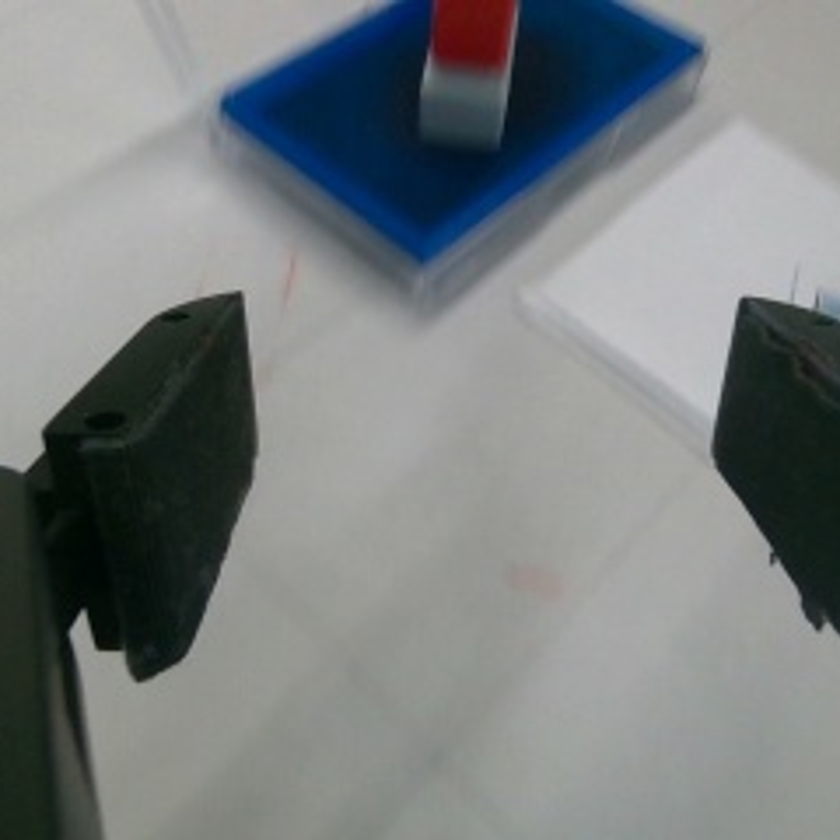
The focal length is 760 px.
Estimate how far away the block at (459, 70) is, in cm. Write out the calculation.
Physical span ≈ 2.4 cm
Edge pixels: (423, 65), (510, 77)
Span in the image = √((510 − 423)² + (77 − 65)²) = 88 px
Distance = focal length × physical span / span in the image = 760 × 2.4 / 88 = 20.7 cm
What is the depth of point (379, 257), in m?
0.207
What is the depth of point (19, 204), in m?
0.209
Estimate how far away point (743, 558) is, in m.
0.169
